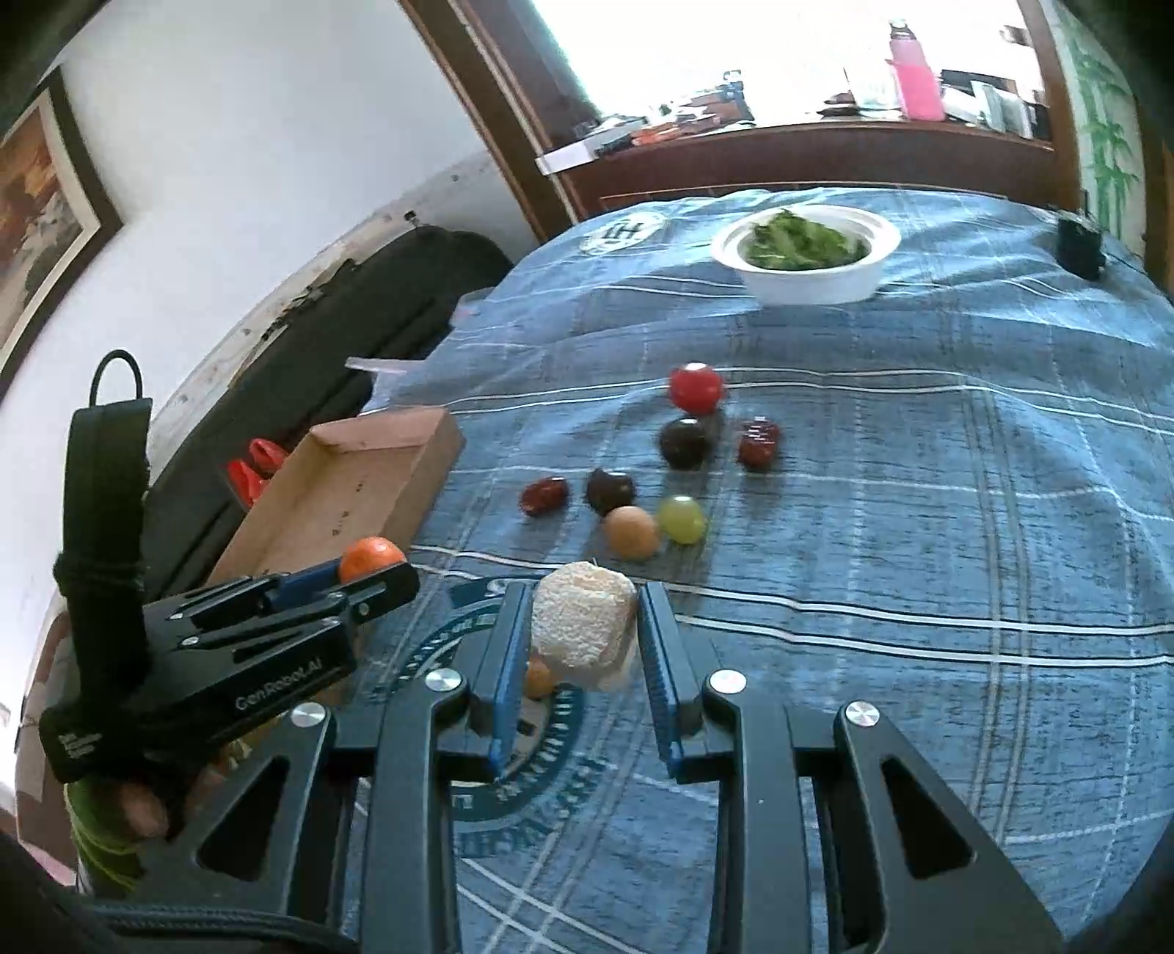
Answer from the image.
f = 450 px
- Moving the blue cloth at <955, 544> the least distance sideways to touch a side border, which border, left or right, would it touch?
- Right.
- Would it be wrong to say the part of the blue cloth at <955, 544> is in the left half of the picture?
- Yes.
